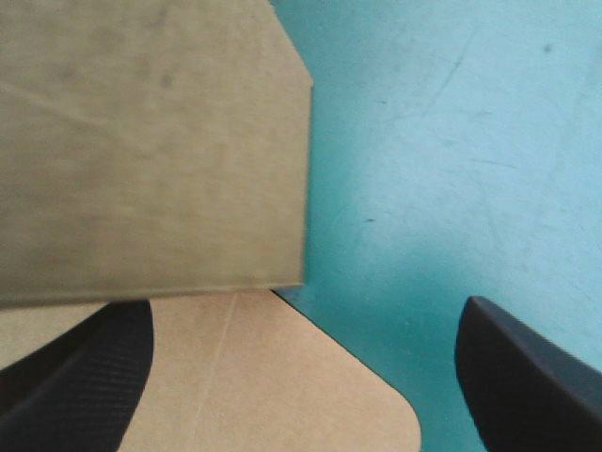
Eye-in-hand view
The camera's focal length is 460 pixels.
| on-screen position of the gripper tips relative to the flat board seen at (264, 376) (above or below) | Above |
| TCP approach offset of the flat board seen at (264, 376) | 2.8 inches |
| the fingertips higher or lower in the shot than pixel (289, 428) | Higher |
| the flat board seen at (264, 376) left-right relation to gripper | Left |
